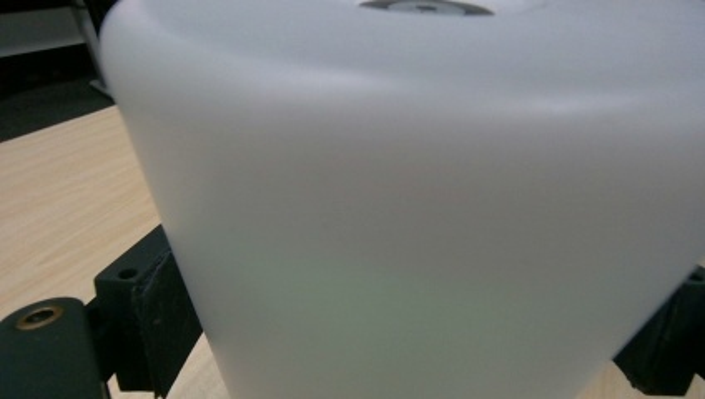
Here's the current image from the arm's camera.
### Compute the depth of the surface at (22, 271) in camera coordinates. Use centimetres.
about 21.3 cm

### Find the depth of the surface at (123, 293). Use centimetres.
about 6.8 cm

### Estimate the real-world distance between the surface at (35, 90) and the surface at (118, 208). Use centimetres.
about 211.9 cm

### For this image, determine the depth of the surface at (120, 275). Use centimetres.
about 7.1 cm

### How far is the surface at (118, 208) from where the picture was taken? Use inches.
about 10.3 in

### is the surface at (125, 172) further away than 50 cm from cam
no

